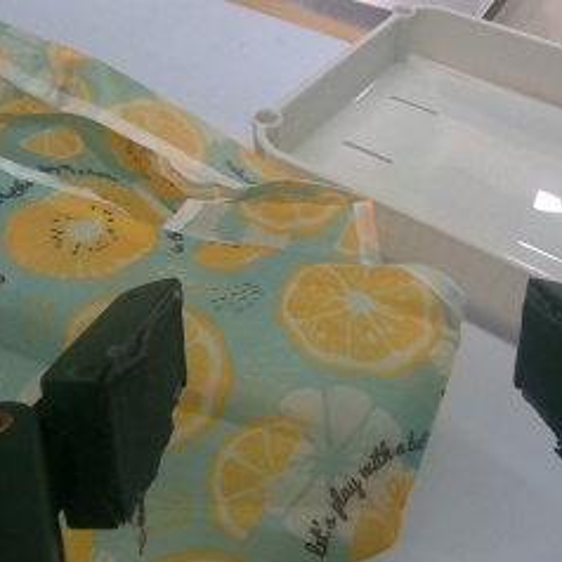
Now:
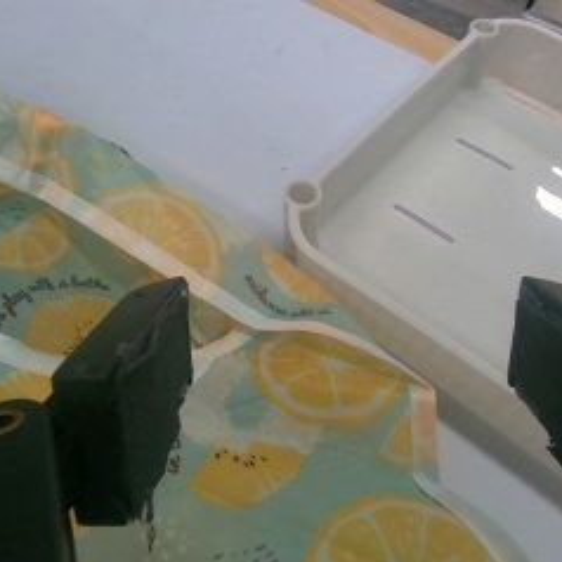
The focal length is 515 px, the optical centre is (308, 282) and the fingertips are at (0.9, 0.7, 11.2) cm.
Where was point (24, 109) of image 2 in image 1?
[52, 46]
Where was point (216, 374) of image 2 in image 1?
[206, 212]
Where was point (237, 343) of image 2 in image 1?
[222, 200]
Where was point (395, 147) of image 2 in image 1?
[341, 100]
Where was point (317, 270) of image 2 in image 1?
[282, 163]
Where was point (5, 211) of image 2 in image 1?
[34, 123]
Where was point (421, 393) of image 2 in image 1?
[361, 203]
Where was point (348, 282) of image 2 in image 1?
[308, 171]
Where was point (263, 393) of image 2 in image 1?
[243, 219]
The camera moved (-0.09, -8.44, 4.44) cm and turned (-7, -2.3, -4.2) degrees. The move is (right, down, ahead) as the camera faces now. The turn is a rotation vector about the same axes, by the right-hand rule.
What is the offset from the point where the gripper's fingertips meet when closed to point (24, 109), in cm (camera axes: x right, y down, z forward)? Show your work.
Same point in image 1: (52, 46)
Lens distortion: small
Without the rotation = (52, 46) rotated by (7, 2.3, 4.2) degrees = (82, -48)
Shift in y = -48 − 109 = -157 px
Pixels from centre = -48 − 282 = -330 px
Depth = (focal length × move down − pixels from centre × move ahead) ÷ shift = (515 × (-8.44) − (-330) × 4.44) ÷ (-157) = (-4346.6 − (-1465.2)) ÷ (-157) = -2881.4 ÷ (-157) = 18.4 cm
Right of the camera = (x − centre x) × depth ÷ focal length = (24 − 308) × 18.4 ÷ 515 = -10.1 cm
Down from the camera = (y − centre y) × depth ÷ focal length = (109 − 282) × 18.4 ÷ 515 = -6.2 cm
From the fingertips = (right, down, depth) − fingertips = (-10.1, -6.2, 18.4) − (0.9, 0.7, 11.2) = (-11.0, -6.9, 7.2) cm
Would the fingertips close on that exact spot? no
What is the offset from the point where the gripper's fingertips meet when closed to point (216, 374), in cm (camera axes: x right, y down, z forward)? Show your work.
Same point in image 1: (206, 212)
Lens distortion: small
Without the rotation = (206, 212) rotated by (7, 2.3, 4.2) degrees = (233, 141)
Shift in y = 141 − 374 = -233 px
Pixels from centre = 141 − 282 = -141 px
Depth = (focal length × move down − pixels from centre × move ahead) ÷ shift = (515 × (-8.44) − (-141) × 4.44) ÷ (-233) = (-4346.6 − (-626.04)) ÷ (-233) = -3720.56 ÷ (-233) = 16.0 cm
Right of the camera = (x − centre x) × depth ÷ focal length = (216 − 308) × 16.0 ÷ 515 = -2.9 cm
Down from the camera = (y − centre y) × depth ÷ focal length = (374 − 282) × 16.0 ÷ 515 = 2.9 cm
From the fingertips = (right, down, depth) − fingertips = (-2.9, 2.9, 16.0) − (0.9, 0.7, 11.2) = (-3.8, 2.2, 4.8) cm
Would the fingertips close on that exact spot? no
